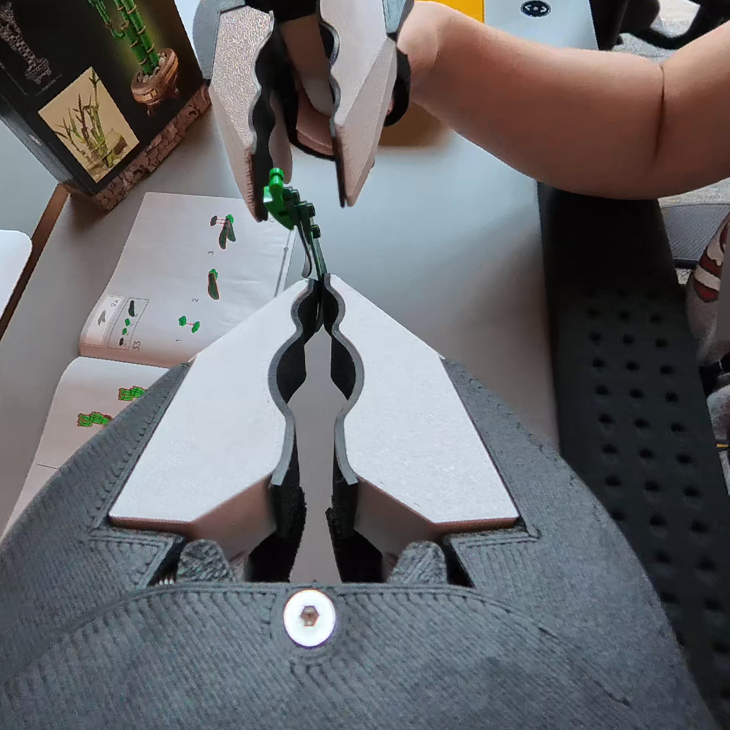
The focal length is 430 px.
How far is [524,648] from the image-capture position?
5.3 centimetres

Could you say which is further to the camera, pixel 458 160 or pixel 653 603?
pixel 458 160

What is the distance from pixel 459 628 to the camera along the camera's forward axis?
0.178 feet

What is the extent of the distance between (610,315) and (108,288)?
1.468ft

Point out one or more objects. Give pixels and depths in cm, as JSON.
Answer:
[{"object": "leaf sub-assembly", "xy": [292, 218], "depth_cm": 14.4}, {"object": "table", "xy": [436, 251], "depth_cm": 40.6}, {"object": "open instruction booklet", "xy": [177, 268], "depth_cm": 40.0}]

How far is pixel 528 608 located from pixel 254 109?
167 mm

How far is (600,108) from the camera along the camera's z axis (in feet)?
1.03

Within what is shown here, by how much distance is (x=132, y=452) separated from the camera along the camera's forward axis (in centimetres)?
7.4

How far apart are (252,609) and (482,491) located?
0.126 ft

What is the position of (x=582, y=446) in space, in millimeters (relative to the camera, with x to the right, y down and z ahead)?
(152, 55, 333)

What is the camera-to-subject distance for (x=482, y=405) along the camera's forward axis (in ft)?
0.29

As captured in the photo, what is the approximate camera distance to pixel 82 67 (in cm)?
32.3

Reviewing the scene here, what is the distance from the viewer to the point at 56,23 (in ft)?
0.95

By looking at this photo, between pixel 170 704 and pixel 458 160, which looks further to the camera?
pixel 458 160

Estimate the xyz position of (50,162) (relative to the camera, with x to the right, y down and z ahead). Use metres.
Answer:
(-0.303, -0.195, 0.363)

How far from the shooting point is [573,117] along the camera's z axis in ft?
1.04

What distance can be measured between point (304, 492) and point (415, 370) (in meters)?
0.27
